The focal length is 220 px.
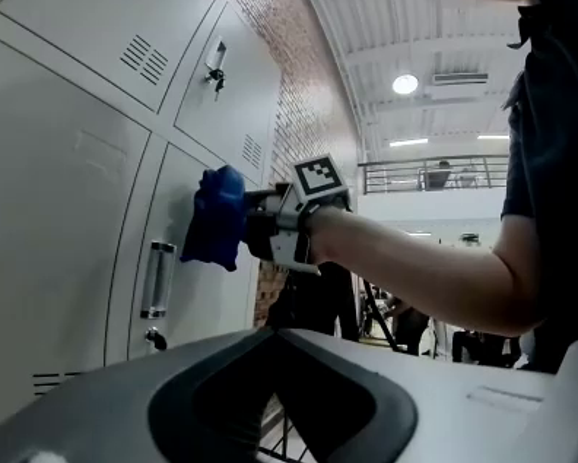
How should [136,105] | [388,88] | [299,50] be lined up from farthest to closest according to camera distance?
[388,88]
[299,50]
[136,105]

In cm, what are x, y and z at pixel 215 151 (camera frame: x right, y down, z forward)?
(-13.4, -14.7, 37.4)

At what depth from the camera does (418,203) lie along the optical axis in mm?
4333

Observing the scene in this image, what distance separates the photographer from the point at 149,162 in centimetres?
25.6

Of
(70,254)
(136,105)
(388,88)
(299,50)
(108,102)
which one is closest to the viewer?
(70,254)

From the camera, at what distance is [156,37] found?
236 millimetres

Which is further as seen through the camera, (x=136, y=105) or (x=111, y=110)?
(x=136, y=105)

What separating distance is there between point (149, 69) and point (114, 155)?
0.483ft

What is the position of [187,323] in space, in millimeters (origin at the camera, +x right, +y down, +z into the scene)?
(-158, 147, 313)

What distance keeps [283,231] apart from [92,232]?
0.761ft

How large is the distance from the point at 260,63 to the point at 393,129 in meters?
5.503

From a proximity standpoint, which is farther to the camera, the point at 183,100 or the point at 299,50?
the point at 299,50

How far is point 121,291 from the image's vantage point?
0.728 ft

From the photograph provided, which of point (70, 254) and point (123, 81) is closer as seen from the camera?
point (70, 254)

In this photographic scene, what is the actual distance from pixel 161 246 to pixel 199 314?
0.136m

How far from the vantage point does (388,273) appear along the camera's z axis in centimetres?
26.1

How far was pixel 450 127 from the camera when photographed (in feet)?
14.476

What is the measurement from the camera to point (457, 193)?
3993 millimetres

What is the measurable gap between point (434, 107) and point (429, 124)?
1.725 feet

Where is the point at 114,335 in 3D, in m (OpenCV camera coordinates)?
(-0.208, 0.128, 0.207)

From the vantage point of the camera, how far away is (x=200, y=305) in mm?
340

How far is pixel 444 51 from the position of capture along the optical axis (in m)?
3.072

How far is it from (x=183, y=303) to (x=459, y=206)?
518.0cm
